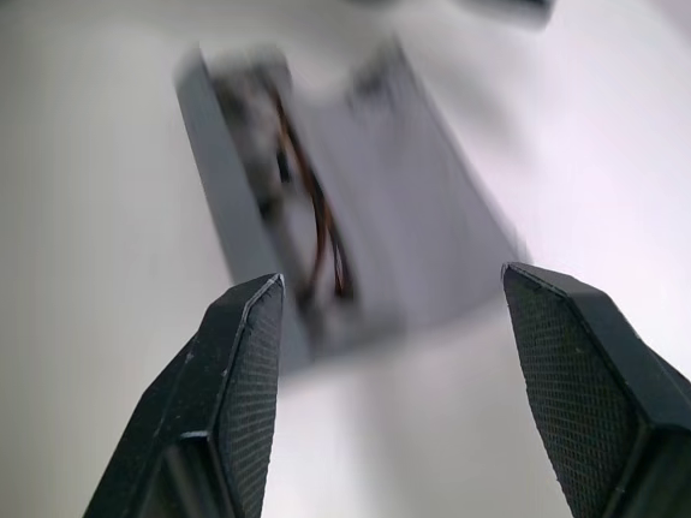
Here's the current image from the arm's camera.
(1) is the spot at pixel <407, 355> nearer to camera compared to the spot at pixel <590, 513>
(a) No
(b) Yes
Solution: a
(2) is the spot at pixel <615, 434> nearer to camera compared to the spot at pixel <369, 382>
(a) No
(b) Yes
Solution: b
(3) is the spot at pixel <227, 150> nearer to camera compared to the spot at pixel <357, 121>
(a) Yes
(b) No
Solution: a
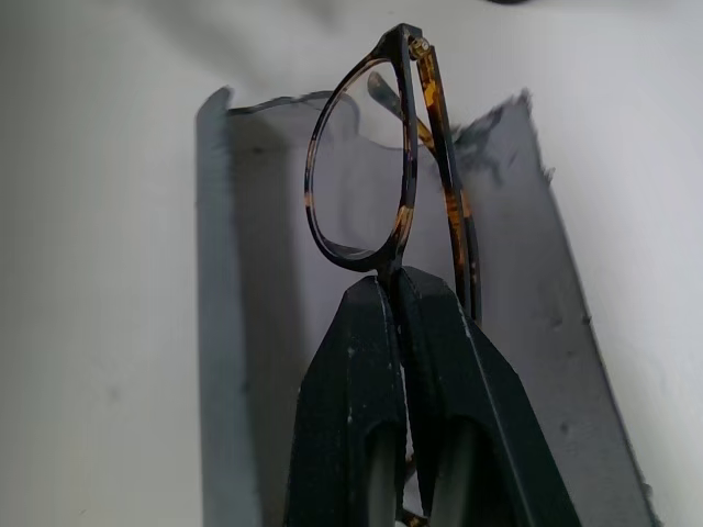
(4) is the spot at pixel <188, 33> nearer to camera compared to the spot at pixel <136, 437>
(a) Yes
(b) No
Solution: b
(5) is the spot at pixel <314, 32> nearer to camera compared to the spot at pixel <319, 376>
(a) Yes
(b) No
Solution: b
(6) is the spot at pixel <188, 17> nearer to camera compared to the spot at pixel <375, 311>
(a) Yes
(b) No
Solution: b
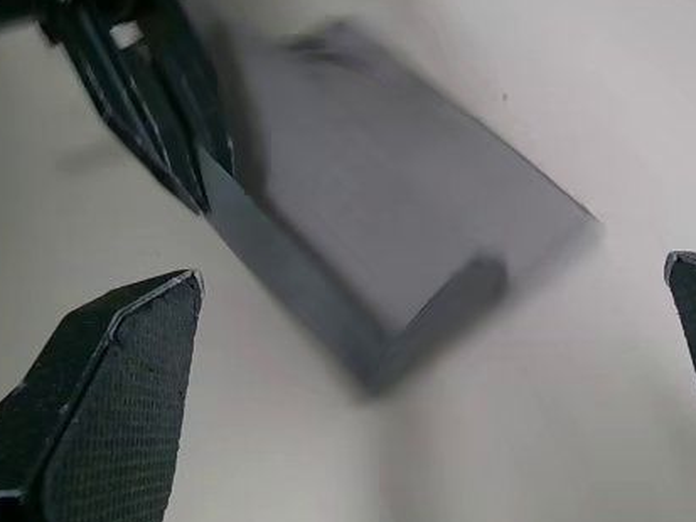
(7) is the spot at pixel <374, 468> nearer to camera compared to the spot at pixel <408, 63>
(a) No
(b) Yes
Solution: b
(8) is the spot at pixel <440, 354> nearer to camera compared to the spot at pixel <305, 517>
(a) Yes
(b) No
Solution: b
(9) is the spot at pixel <5, 416> nearer to camera compared to the spot at pixel <489, 458>
(a) Yes
(b) No
Solution: a
